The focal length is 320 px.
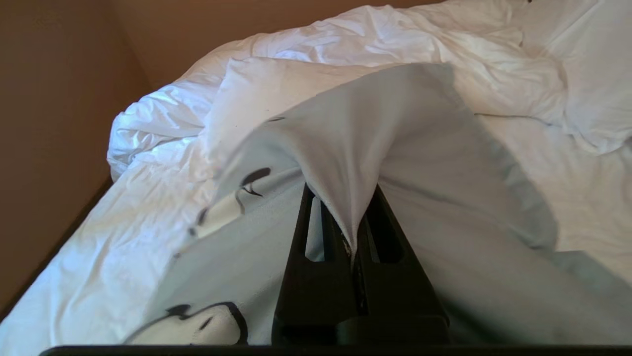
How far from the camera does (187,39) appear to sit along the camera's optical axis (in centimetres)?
218.2

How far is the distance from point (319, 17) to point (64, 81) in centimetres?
151.4

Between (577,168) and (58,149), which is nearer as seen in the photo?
(577,168)

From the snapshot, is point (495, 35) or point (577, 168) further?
point (495, 35)

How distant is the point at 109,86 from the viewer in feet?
6.524

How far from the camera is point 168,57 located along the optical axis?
228.0 cm

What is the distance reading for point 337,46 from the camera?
1.169 metres

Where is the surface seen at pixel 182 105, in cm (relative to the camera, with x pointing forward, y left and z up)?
(106.8, 45.2, 24.9)

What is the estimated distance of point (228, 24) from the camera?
210.3cm

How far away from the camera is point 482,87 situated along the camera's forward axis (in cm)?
91.7

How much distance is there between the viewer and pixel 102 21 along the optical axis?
196.9 centimetres

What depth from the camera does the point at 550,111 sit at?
34.64 inches

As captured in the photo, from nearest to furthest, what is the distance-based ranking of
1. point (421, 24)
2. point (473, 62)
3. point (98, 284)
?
point (98, 284) → point (473, 62) → point (421, 24)

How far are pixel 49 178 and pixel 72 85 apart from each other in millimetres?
538

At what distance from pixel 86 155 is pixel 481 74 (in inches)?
78.66

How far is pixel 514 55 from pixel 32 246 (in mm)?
2090

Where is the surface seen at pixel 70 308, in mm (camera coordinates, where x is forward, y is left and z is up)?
(659, 514, -271)

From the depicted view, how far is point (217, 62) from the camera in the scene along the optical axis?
1.248m

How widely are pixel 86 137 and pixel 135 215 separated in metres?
1.299

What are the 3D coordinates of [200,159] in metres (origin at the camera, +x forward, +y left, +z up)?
(0.955, 0.350, 0.058)

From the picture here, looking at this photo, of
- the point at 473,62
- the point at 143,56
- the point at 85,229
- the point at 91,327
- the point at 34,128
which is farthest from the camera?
the point at 143,56

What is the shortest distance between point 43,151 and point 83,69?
1.824ft

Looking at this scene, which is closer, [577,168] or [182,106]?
[577,168]
